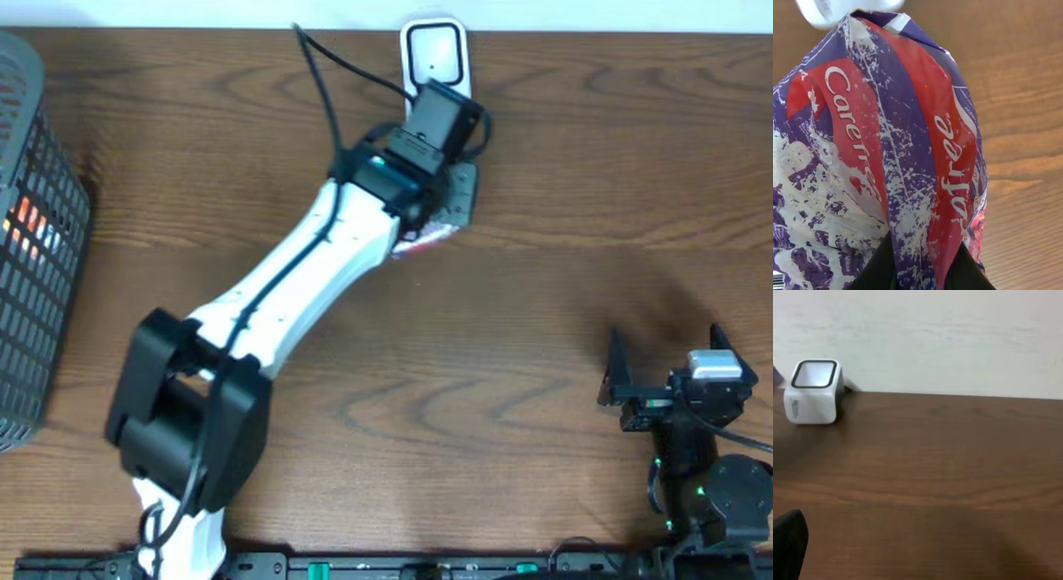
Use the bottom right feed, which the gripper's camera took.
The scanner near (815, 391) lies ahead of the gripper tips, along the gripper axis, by 36.7 cm.
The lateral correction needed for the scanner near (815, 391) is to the left.
